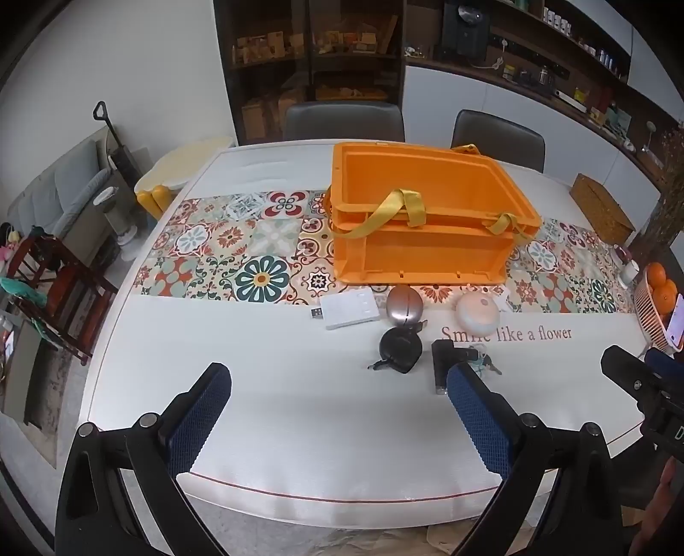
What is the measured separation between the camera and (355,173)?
16.50 inches

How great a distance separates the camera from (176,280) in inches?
16.27

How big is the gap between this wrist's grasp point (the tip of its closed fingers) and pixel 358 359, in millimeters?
210

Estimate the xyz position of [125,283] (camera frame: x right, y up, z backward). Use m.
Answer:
(-0.440, 0.015, -0.409)

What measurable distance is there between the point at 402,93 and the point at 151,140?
176.2 centimetres

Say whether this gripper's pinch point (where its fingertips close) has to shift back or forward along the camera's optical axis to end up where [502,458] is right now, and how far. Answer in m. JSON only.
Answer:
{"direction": "back", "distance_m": 0.072}

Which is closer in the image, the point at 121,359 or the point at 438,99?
the point at 121,359

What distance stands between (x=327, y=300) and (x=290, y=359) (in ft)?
0.317

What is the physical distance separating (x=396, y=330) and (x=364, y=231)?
133 millimetres

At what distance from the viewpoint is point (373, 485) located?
0.239 metres

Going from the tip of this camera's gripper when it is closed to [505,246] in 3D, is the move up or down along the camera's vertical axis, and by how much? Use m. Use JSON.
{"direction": "up", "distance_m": 0.100}

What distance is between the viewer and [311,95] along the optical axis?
1013mm

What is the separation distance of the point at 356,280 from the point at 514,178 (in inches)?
26.12

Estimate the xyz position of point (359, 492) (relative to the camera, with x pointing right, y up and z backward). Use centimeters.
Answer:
(2.4, -22.9, -23.5)

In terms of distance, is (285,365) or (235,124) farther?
(235,124)

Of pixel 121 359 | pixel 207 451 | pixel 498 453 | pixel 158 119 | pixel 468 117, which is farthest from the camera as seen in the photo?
pixel 158 119

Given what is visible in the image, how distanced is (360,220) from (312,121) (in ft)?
1.992

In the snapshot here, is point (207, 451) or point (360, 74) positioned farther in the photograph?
point (360, 74)

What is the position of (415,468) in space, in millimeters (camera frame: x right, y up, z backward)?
(90, -208, -249)

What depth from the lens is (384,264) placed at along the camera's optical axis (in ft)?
1.236

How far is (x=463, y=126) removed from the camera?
26.21 inches

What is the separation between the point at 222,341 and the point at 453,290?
36.2 cm

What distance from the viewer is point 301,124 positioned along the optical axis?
70.0cm

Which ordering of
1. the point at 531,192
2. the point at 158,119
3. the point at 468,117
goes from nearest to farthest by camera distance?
1. the point at 531,192
2. the point at 468,117
3. the point at 158,119

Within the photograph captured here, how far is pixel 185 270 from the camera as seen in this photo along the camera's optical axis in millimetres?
427

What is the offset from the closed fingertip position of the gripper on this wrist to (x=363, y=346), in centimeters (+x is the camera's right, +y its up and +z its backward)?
(3.3, -3.9, -21.2)

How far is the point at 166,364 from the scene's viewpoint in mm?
323
